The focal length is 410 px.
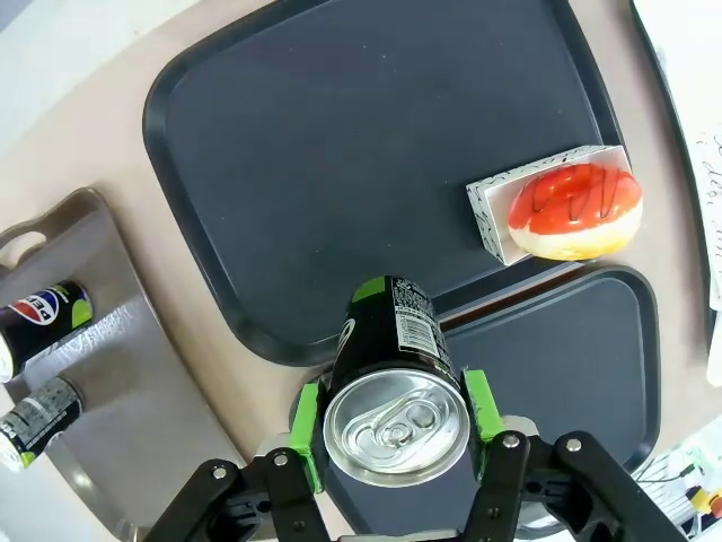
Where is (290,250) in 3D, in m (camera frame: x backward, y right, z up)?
(-0.302, -0.059, 0.031)

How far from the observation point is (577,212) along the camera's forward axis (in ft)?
0.666

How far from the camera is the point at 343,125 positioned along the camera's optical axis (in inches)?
10.74

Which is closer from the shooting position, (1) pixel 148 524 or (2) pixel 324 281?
(2) pixel 324 281

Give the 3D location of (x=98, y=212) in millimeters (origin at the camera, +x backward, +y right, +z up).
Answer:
(-292, -231, 68)

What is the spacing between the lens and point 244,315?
318 mm

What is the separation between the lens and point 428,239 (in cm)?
29.8

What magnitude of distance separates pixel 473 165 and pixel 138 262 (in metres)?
0.281

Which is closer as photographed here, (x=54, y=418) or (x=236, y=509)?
(x=236, y=509)

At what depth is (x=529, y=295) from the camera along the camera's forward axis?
31.2cm

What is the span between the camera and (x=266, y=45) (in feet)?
0.832

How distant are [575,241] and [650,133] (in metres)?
0.172

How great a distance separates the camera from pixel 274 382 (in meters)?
0.339

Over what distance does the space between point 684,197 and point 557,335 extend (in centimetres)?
17.7

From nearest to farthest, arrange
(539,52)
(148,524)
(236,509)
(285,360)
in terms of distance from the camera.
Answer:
(236,509) < (539,52) < (285,360) < (148,524)

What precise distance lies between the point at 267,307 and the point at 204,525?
24.4 cm

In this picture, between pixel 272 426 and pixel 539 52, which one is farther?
pixel 272 426

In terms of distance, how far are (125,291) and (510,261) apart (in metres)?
0.311

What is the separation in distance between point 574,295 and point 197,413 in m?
0.355

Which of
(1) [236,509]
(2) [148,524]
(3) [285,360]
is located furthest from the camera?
(2) [148,524]

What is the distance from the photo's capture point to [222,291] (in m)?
0.309

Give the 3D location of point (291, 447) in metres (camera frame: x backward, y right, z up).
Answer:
(-0.109, -0.022, -0.044)

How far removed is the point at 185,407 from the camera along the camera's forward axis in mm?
349
